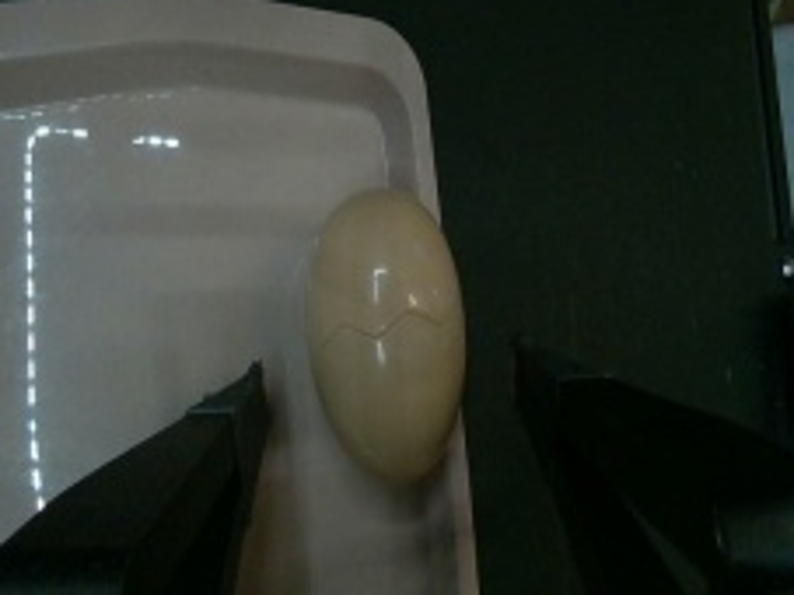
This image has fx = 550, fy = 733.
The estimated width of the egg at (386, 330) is 43 mm.
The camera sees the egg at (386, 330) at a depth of 147 mm.
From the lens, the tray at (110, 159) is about 168 mm away.
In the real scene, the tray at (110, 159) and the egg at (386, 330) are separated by 96 mm, point to point.
